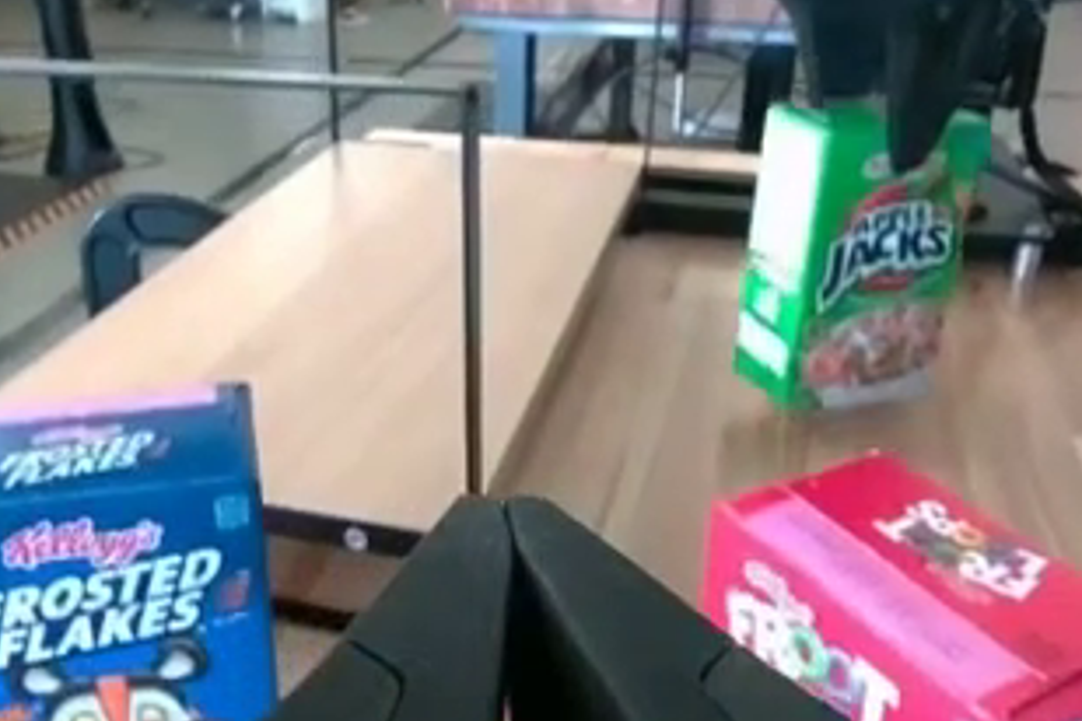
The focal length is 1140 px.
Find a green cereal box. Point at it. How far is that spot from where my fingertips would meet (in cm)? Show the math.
Where the fingertips would meet: at (515, 554), depth ≈ 11.0 cm
Green cereal box: at (859, 225), depth ≈ 44.2 cm
Ahead = object depth − fingertip depth = 44.2 − 11.0 = 33.2 cm
Right of the fingertips ≈ 16.5 cm
Down from the fingertips ≈ -7.0 cm
Total distance = √(ahead² + right² + down²) = √(33.2² + 16.5² + (-7.0)²) = 37.7 cm
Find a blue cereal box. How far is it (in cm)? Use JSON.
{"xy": [89, 502], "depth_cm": 23.1}
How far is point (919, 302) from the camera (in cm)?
46.6
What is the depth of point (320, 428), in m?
0.404
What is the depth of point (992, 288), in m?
0.610
